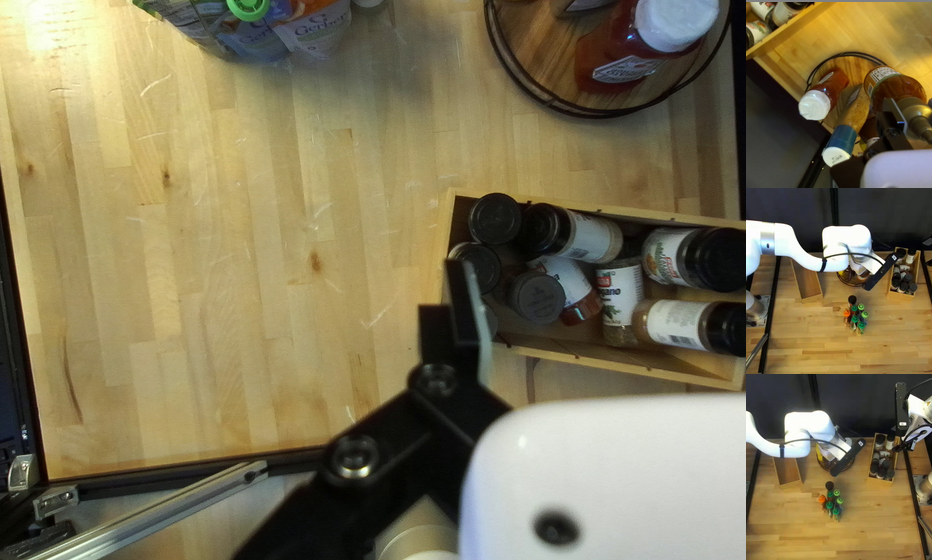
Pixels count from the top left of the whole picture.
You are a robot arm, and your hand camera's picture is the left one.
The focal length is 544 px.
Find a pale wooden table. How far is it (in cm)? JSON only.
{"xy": [228, 312], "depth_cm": 57.2}
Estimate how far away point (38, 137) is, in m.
0.550
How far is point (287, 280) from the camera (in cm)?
57.3
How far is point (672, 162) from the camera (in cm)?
58.4
